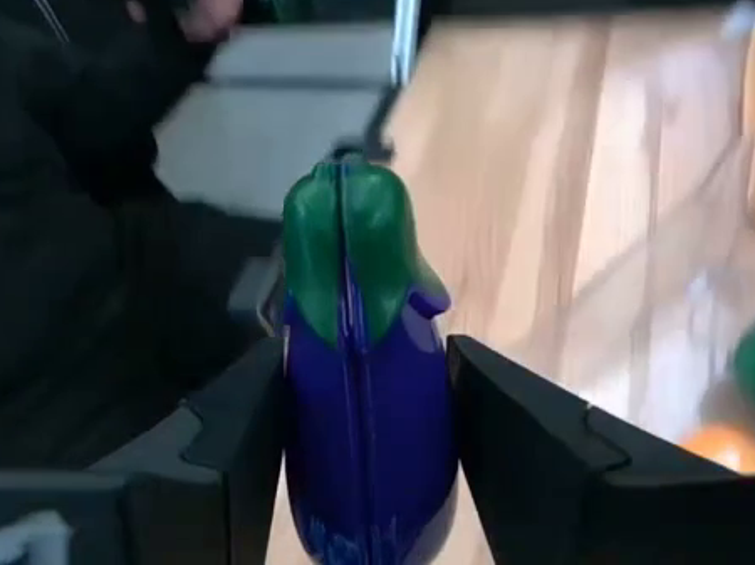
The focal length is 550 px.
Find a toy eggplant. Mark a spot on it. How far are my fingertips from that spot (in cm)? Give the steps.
Where the fingertips would meet: at (365, 358), depth ~ 10.9 cm
Toy eggplant: at (371, 461), depth ~ 8.3 cm
Forward = object depth - fingertip depth = 8.3 - 10.9 = -2.6 cm
Right of the fingertips ~ -0.2 cm
Down from the fingertips ~ 1.2 cm
Total distance = sqrt(forward**2 + right**2 + down**2) = sqrt((-2.6)**2 + (-0.2)**2 + 1.2**2) = 2.9 cm
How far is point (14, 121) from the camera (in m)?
0.643
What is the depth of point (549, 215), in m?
0.406
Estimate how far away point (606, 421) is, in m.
0.069
